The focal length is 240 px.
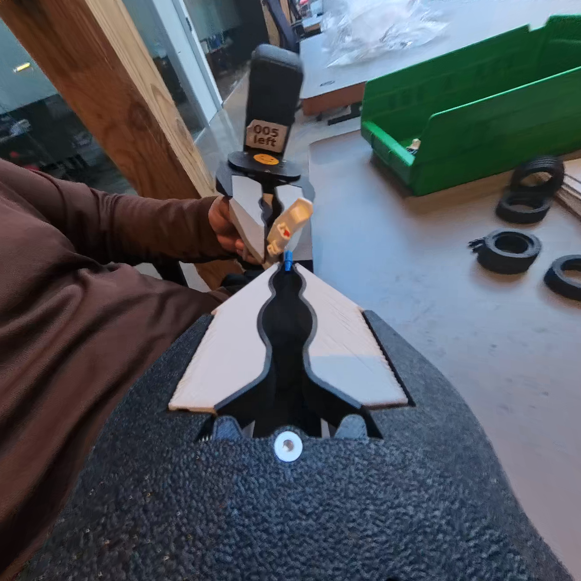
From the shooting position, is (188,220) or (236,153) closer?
(236,153)

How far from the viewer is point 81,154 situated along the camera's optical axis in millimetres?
3504

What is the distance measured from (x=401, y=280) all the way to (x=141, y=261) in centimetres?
39.8

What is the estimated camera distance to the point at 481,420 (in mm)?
171

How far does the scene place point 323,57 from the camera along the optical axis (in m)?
0.761

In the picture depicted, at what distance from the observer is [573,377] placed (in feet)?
0.566

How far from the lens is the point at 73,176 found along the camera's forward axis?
333.3cm

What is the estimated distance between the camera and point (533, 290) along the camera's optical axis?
8.61 inches

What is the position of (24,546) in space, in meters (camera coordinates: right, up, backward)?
(-0.169, -0.163, -0.155)

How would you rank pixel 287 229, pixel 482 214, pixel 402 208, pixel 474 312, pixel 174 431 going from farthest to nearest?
pixel 402 208 → pixel 482 214 → pixel 474 312 → pixel 287 229 → pixel 174 431

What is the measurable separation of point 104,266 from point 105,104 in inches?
20.75

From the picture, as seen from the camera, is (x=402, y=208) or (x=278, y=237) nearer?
(x=278, y=237)

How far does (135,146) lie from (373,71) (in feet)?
1.982

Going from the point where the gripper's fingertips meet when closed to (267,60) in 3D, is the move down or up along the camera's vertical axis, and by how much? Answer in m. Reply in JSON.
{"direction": "up", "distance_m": 0.167}

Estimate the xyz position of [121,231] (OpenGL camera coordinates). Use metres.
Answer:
(-0.247, 0.086, -0.356)

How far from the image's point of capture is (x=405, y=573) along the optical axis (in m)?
0.037

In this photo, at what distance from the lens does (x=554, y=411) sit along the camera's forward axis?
0.538 feet

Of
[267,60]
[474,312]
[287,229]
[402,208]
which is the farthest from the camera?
[402,208]

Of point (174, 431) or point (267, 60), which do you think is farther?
point (267, 60)

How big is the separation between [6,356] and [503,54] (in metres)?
0.714

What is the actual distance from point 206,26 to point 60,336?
6.164 m

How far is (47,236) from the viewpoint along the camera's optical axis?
0.244m

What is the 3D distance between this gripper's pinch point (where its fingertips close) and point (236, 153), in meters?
0.162

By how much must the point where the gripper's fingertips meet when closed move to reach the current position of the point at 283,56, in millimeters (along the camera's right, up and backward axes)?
(-5, 174, -43)

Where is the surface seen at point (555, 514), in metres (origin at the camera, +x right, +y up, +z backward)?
(0.149, -0.125, -0.137)

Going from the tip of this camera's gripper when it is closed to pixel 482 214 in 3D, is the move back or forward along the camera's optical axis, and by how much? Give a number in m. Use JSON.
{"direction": "forward", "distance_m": 0.138}

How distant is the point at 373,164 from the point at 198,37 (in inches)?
226.62
